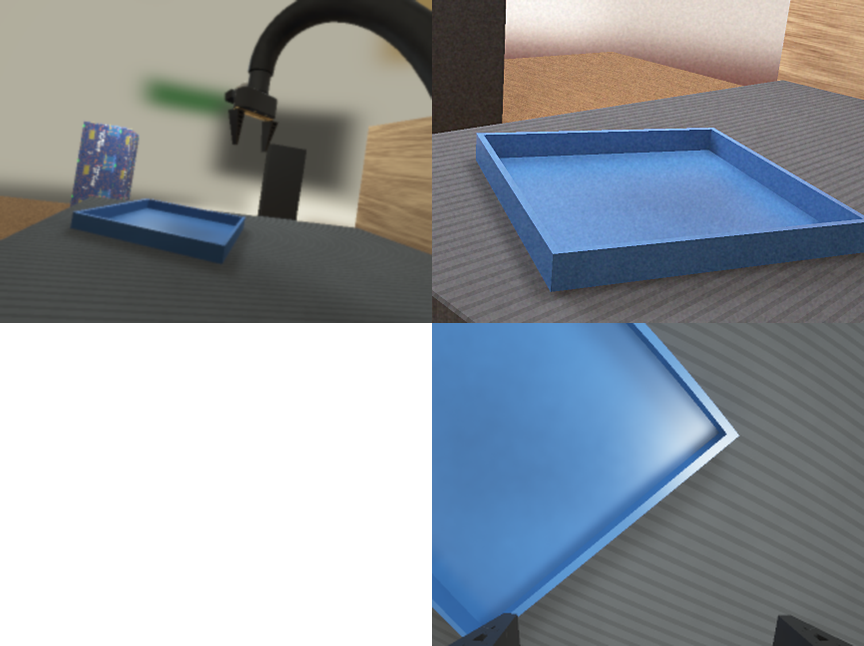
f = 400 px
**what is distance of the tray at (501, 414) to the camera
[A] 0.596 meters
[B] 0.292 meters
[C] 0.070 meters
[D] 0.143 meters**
B

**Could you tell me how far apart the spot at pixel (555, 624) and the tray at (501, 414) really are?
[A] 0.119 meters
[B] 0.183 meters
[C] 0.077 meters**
B

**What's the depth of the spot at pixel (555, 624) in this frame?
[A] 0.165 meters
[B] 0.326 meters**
B

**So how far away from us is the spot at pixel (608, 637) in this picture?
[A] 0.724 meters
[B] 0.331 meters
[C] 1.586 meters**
B

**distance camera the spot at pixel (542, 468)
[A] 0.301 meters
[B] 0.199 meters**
A

